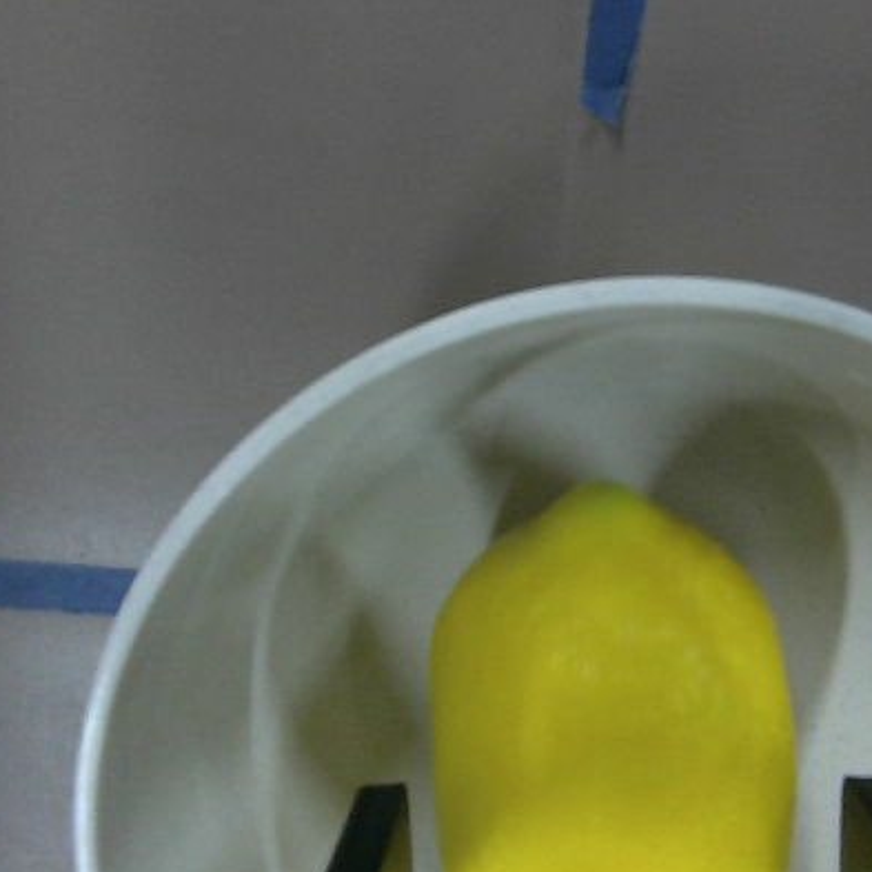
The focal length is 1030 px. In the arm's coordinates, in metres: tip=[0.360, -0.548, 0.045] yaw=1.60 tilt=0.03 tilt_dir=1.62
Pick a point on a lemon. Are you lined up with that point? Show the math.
Lemon: pixel (617, 777)
Going straight down, the gripper lands at: (621, 828)
Gap right in the image ≈ -0.002 m
Gap up in the image ≈ 0.013 m
Image right, in the arm's axes = (cos(yaw), sin(yaw)) = (cos(1.60), sin(1.60)) = (-0.029, 1.000)
Image up, in the arm's axes = (-sin(yaw), cos(yaw)) = (-1.000, -0.029)
Move = gap right × image right + gap up × image up = -0.002 × (-0.029, 1.000) + 0.013 × (-1.000, -0.029) = (-0.013, -0.002) m
Target = tip + move = (0.360, -0.548) + (-0.013, -0.002) = (0.347, -0.550) m
Length of the move = √((-0.013)² + (-0.002)²) = 0.013 m
Lined up (within 0.02 m)? 0.013 < 0.02, so yes
